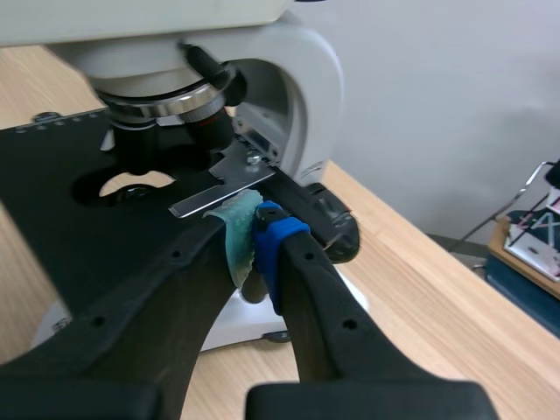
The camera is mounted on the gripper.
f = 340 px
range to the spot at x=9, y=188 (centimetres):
16.4
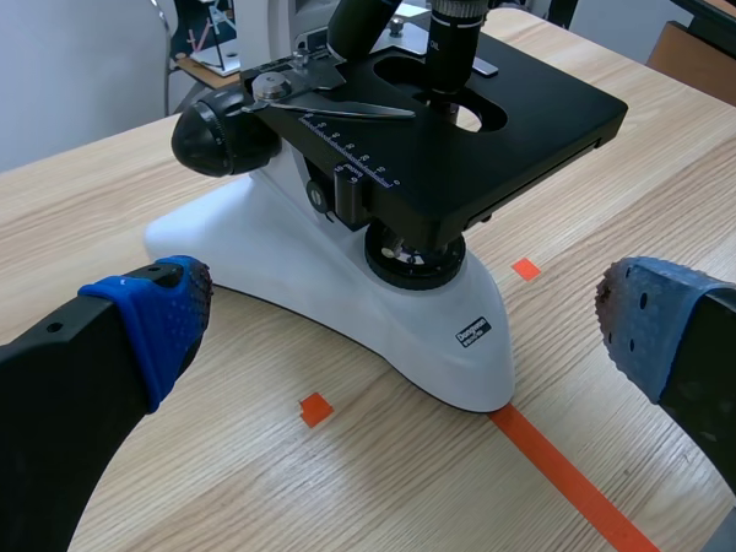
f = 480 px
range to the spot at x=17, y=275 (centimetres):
39.1
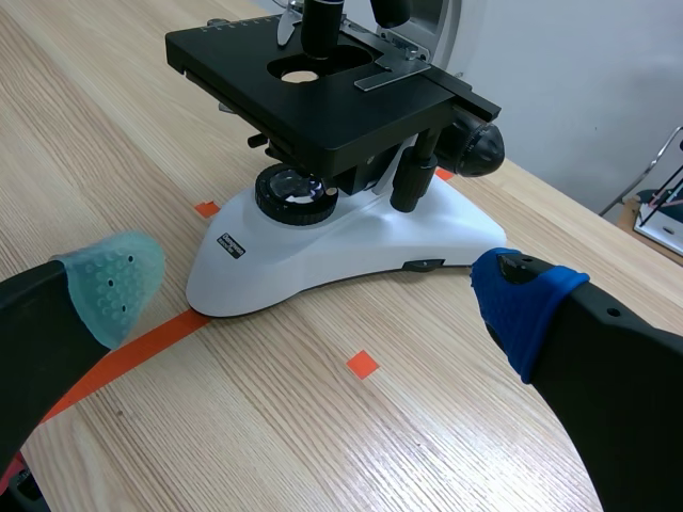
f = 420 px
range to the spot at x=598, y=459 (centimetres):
7.7
